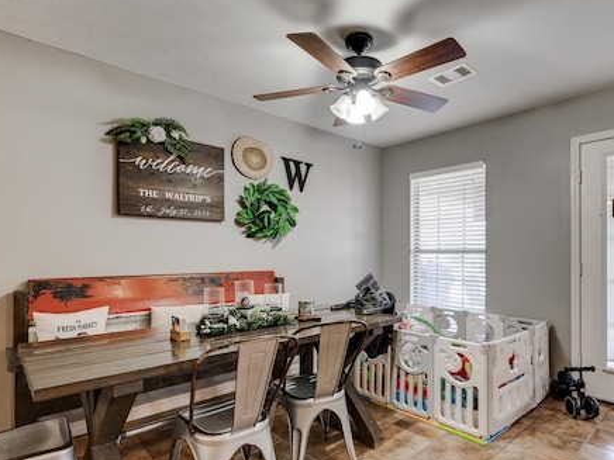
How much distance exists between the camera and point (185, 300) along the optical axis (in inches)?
120

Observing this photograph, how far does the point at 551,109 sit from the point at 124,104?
3.51 meters

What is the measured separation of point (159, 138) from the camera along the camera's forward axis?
2988 mm

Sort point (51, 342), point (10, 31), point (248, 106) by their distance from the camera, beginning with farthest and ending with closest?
point (248, 106) > point (10, 31) > point (51, 342)

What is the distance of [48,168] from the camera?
8.75ft

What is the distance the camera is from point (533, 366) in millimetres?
2810

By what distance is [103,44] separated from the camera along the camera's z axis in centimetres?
265

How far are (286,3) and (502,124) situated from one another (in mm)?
2501

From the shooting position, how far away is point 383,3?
2.06 meters

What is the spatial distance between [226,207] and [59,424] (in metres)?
1.98

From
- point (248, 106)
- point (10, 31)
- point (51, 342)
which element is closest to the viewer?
point (51, 342)

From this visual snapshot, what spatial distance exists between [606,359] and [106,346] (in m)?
3.55

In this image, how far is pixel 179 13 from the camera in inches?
89.6

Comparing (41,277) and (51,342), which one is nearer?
(51,342)

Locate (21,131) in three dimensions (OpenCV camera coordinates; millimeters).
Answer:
(-1753, -603, 2589)

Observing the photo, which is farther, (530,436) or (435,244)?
(435,244)

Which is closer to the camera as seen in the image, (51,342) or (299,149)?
(51,342)

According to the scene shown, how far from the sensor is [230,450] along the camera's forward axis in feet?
5.43

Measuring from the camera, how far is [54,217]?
2670 mm

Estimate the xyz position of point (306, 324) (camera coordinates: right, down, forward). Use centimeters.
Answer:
(1, 59, 232)

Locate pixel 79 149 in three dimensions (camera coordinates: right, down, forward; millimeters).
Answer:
(-1520, -534, 2775)

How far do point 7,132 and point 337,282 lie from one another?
9.65 feet

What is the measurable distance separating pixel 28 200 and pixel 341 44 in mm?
2208
